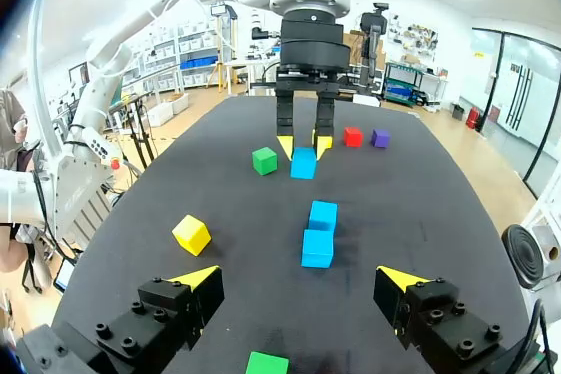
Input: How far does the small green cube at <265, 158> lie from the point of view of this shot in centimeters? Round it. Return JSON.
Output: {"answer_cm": 32}
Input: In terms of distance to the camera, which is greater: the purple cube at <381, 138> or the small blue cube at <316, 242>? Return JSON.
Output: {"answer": "purple cube"}
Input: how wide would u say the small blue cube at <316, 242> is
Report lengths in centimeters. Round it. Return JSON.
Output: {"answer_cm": 3}
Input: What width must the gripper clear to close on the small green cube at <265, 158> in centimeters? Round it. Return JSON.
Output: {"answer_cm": 4}
